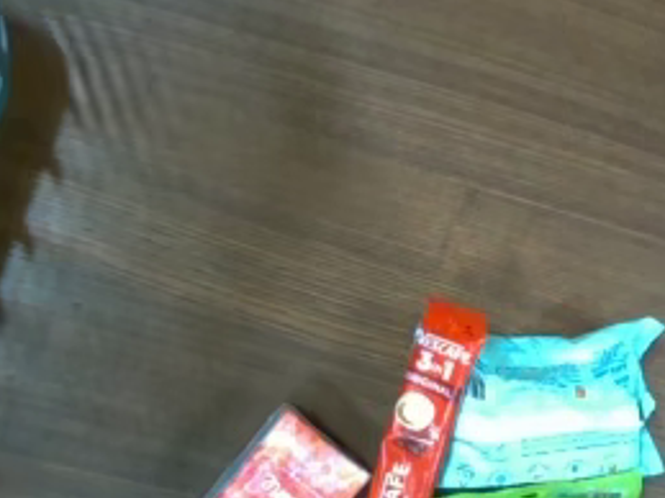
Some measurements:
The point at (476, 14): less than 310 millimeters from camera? no
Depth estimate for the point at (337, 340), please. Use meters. about 0.413 meters
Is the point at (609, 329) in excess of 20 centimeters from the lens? yes
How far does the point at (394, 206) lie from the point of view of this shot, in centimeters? about 42.0 centimeters
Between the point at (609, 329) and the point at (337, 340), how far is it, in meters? about 0.134 meters
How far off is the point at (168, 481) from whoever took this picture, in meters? about 0.403 meters
